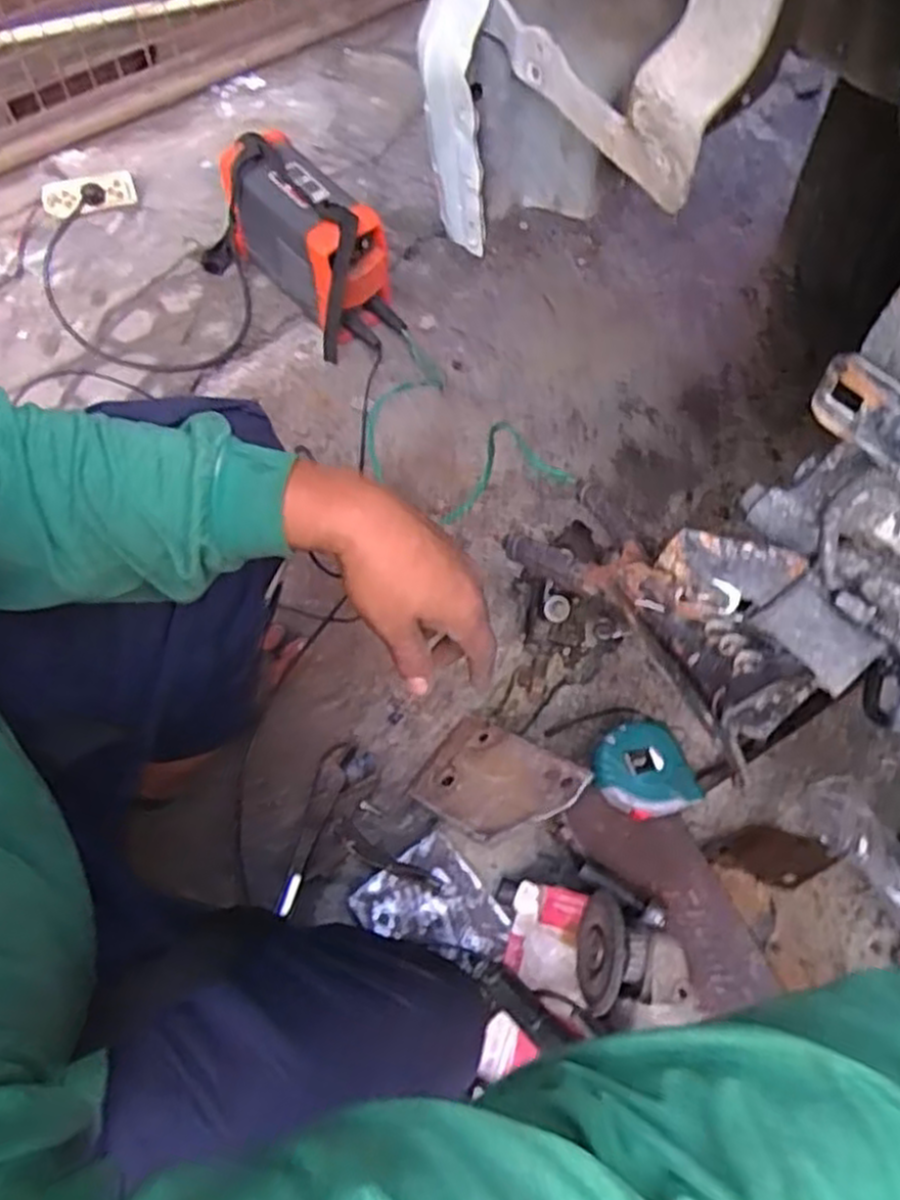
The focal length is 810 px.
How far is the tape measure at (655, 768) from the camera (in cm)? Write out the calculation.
Edge pixels: (619, 724), (667, 816)
True size ≈ 10.0 cm
Apparent size = √((667 − 619)² + (816 − 724)²) = 104 px
Distance from the camera = focal length × true size ÷ apparent size = 810 × 10.0 ÷ 104 = 77.9 cm
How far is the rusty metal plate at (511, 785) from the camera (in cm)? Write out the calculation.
Edge pixels: (438, 746), (567, 810)
True size ≈ 14.6 cm
Apparent size = √((567 − 438)² + (810 − 746)²) = 144 px
Distance from the camera = focal length × true size ÷ apparent size = 810 × 14.6 ÷ 144 = 82.1 cm
